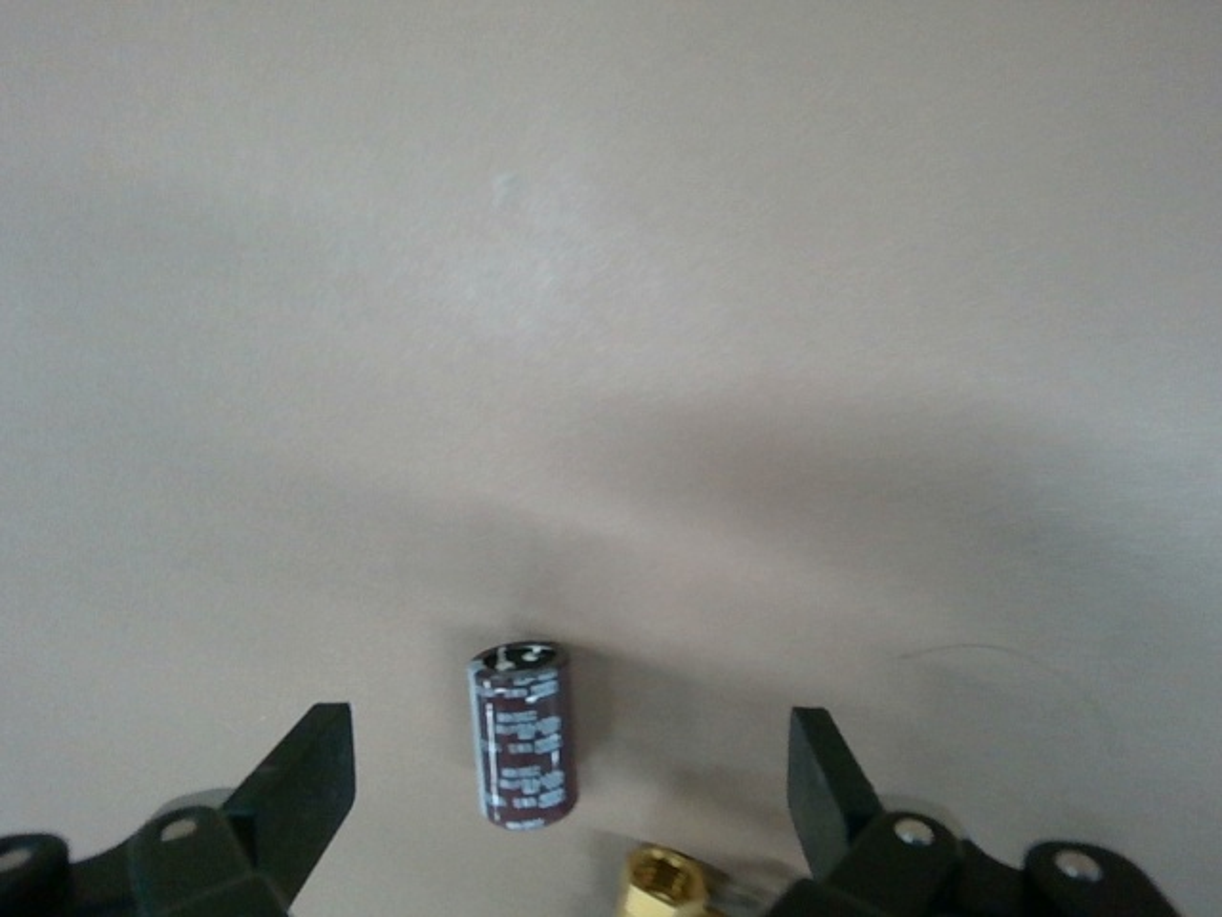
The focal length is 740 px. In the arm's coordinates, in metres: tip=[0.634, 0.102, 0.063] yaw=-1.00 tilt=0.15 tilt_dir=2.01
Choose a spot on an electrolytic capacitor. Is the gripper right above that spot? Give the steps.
Electrolytic capacitor: at (520, 679)
Going straight down, the gripper lands at: (615, 652)
Error right in the image ≈ -0.024 m
Error up in the image ≈ 0.000 m
Image right, in the arm's axes = (cos(yaw), sin(yaw)) = (cos(-1.00), sin(-1.00)) = (0.540, -0.841)
Image up, in the arm's axes = (-sin(yaw), cos(yaw)) = (0.841, 0.540)
Move = error right × image right + error up × image up = -0.024 × (0.540, -0.841) + 0.000 × (0.841, 0.540) = (-0.013, 0.020) m
Target = tip + move = (0.634, 0.102) + (-0.013, 0.020) = (0.621, 0.122) m
Length of the move = √((-0.013)² + 0.020²) = 0.024 m
Lined up (within 0.02 m)? 0.024 ≥ 0.02, so no
